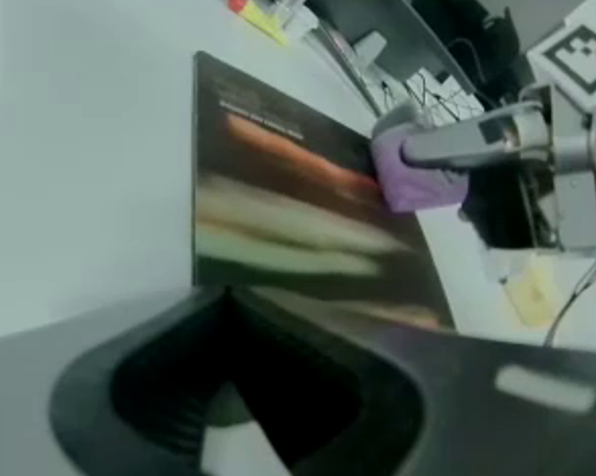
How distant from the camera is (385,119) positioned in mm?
266

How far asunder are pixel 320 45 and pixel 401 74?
22.5 cm

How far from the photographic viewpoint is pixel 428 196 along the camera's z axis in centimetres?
25.0

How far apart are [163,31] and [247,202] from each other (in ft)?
0.421

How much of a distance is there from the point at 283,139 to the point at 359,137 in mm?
123

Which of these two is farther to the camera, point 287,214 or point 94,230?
point 287,214

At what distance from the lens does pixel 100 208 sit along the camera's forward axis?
9.8cm

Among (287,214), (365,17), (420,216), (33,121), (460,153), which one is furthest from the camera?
(365,17)

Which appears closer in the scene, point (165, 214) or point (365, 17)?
point (165, 214)

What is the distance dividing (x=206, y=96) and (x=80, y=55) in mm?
75

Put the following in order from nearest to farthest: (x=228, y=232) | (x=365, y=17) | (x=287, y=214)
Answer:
1. (x=228, y=232)
2. (x=287, y=214)
3. (x=365, y=17)

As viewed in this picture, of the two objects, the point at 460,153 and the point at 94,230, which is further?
the point at 460,153

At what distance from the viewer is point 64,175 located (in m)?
0.089

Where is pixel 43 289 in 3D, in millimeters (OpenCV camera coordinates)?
(-75, 21, 77)

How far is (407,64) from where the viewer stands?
482 mm

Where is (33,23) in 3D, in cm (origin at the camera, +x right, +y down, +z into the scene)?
(-12.6, -9.7, 8.6)

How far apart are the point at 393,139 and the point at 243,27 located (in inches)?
6.66

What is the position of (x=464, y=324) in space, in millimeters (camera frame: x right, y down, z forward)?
(159, 87, 302)

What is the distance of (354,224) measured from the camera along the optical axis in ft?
0.710

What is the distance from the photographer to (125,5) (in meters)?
0.135

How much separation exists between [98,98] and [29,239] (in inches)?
2.83

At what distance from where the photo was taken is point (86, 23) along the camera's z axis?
110mm

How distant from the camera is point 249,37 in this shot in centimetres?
23.0
